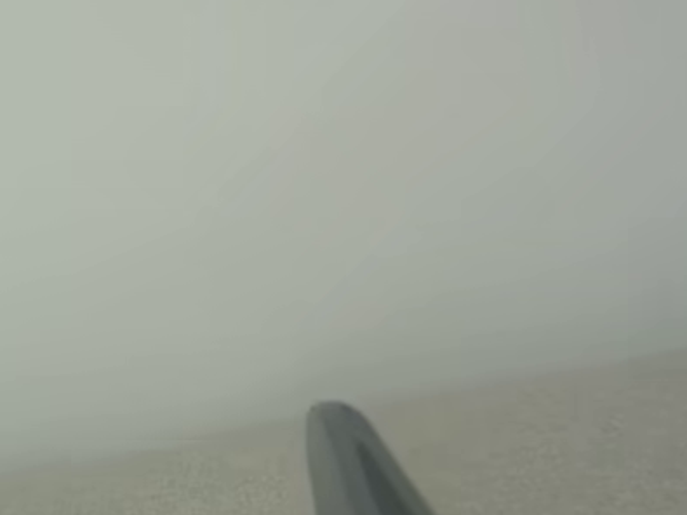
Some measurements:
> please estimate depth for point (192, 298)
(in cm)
56.4 centimeters
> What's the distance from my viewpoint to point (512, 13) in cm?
54.7 centimeters
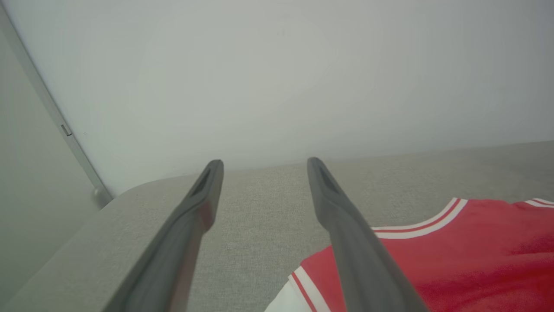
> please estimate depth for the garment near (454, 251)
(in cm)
21.1 centimeters
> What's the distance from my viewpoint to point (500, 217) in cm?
23.0 centimeters
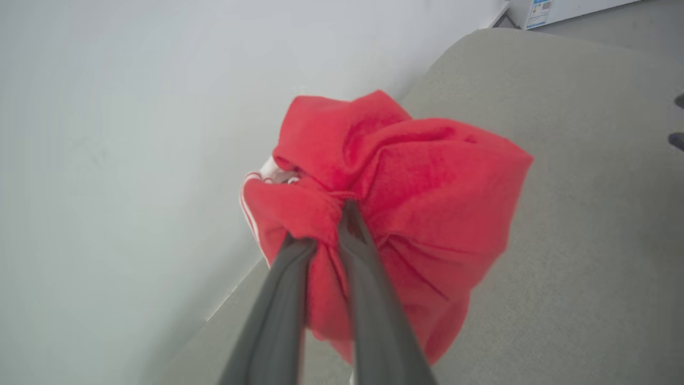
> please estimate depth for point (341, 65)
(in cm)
55.3 centimeters
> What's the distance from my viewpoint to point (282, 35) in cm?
43.6 centimeters
